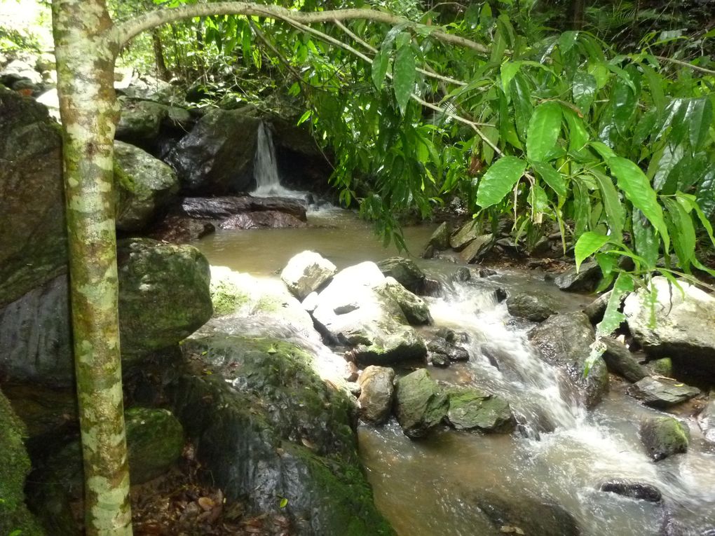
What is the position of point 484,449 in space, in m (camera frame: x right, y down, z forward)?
(1.36, 1.94, 4.77)

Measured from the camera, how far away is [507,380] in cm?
605

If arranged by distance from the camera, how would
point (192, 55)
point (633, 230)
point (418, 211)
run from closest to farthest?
point (633, 230) → point (192, 55) → point (418, 211)

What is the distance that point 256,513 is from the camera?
10.2 feet

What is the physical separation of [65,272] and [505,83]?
116 inches

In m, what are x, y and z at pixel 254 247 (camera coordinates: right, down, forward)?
(-2.32, -0.46, 10.05)

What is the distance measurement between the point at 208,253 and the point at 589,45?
8.88 m

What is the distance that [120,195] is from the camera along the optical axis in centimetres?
311

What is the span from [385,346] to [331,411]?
181cm

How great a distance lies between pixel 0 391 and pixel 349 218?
11.2 m

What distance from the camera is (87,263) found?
60.2 inches

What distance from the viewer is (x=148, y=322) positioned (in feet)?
10.3

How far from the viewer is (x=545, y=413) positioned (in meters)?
5.51

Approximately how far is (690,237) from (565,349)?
5.78 metres

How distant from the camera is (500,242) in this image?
1053 centimetres

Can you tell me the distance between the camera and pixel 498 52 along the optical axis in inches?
71.6

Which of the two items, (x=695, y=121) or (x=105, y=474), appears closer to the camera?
(x=695, y=121)

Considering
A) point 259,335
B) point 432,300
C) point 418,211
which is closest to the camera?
point 259,335

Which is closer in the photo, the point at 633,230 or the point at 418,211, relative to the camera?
the point at 633,230

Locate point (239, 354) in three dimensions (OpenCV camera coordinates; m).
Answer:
(-1.13, 0.82, 4.26)

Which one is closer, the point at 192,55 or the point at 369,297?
the point at 369,297

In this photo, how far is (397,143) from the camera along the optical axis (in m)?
2.58

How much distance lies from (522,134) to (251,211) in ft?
37.3
